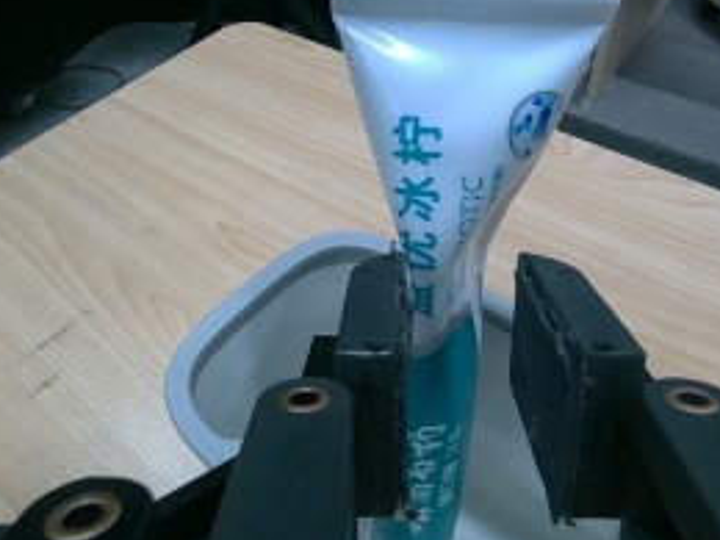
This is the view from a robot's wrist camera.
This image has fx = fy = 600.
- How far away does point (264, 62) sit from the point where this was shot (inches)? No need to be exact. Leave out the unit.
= 18
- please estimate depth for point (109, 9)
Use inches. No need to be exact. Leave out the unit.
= 57
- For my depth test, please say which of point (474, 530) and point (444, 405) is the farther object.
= point (474, 530)
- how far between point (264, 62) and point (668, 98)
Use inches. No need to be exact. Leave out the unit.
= 49
